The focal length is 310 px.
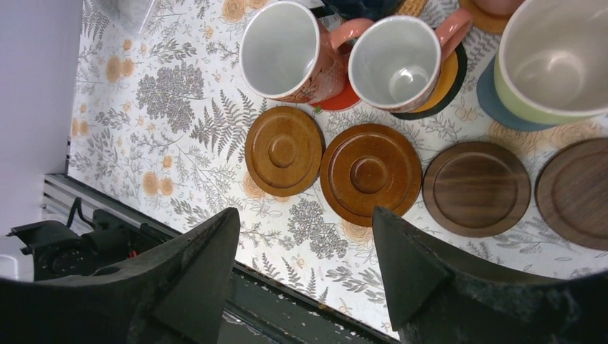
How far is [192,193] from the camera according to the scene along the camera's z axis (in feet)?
1.525

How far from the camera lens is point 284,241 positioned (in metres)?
0.393

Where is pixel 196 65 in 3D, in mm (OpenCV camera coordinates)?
(-162, -160, 450)

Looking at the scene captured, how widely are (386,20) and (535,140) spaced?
0.552ft

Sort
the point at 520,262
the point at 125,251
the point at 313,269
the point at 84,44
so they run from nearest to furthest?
the point at 520,262
the point at 313,269
the point at 125,251
the point at 84,44

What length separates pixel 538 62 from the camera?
0.853 ft

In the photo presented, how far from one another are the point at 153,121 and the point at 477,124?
46.2 cm

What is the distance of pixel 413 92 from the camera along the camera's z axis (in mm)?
304

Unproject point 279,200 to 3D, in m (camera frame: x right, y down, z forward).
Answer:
(-0.034, 0.031, 0.393)

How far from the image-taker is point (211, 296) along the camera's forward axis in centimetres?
10.6

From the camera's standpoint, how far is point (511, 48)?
203mm

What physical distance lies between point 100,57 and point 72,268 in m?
0.372

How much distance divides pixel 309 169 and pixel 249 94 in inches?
5.34

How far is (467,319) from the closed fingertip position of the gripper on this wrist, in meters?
0.095

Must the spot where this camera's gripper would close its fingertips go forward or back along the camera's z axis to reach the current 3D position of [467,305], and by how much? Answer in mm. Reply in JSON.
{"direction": "back", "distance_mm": 89}

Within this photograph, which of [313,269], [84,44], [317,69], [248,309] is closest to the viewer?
[317,69]

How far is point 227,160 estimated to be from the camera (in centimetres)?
43.0

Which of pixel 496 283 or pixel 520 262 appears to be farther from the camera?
pixel 520 262

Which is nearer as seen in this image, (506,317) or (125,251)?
(506,317)

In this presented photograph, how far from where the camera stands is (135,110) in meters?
0.519

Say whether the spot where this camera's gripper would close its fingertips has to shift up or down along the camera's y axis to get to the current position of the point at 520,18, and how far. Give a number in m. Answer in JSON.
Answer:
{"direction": "up", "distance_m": 0.114}

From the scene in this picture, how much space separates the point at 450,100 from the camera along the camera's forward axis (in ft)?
0.972

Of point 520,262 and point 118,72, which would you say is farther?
point 118,72

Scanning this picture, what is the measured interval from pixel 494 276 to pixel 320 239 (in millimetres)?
308

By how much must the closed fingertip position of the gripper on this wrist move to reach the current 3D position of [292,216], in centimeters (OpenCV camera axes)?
(-1.7, 3.3, 23.6)

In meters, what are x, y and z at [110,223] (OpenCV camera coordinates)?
(-0.355, 0.086, 0.554)

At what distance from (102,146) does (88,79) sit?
5.29 inches
